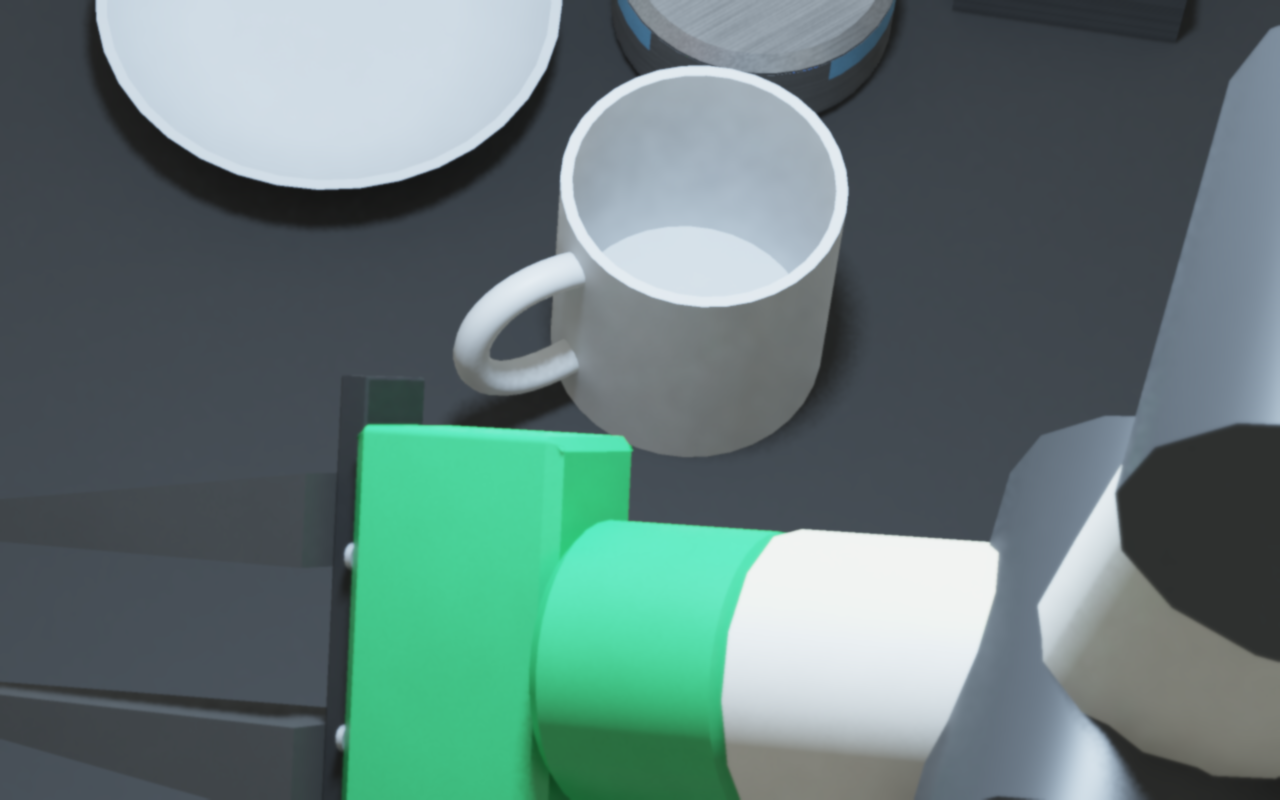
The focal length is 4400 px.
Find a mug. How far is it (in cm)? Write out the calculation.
Pixel: (683, 224)
Endpoints: (559, 213), (828, 307)
Size in pixels = √((828 − 559)² + (307 − 213)²) = 285 px
Actual size ≈ 8.2 cm
Distance from the camera = focal length × actual size ÷ size in pixels = 4400 × 8.2 ÷ 285 = 126.6 cm
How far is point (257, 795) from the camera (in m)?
0.819
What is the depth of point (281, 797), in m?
0.816
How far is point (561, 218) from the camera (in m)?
1.207
